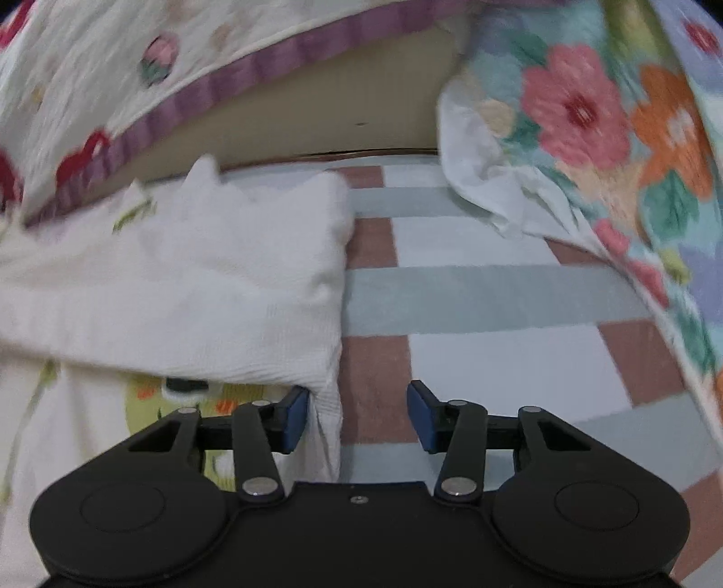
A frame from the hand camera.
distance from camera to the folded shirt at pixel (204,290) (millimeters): 221
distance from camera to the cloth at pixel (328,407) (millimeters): 150
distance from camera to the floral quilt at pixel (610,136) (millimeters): 264
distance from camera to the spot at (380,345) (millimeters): 192
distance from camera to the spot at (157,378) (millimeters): 172
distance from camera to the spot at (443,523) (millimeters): 47
